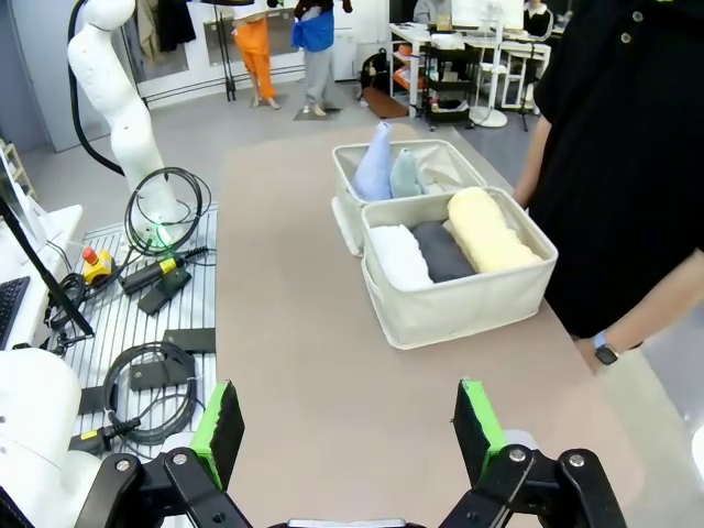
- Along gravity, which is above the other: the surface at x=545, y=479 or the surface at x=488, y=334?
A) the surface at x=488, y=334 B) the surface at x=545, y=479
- B)
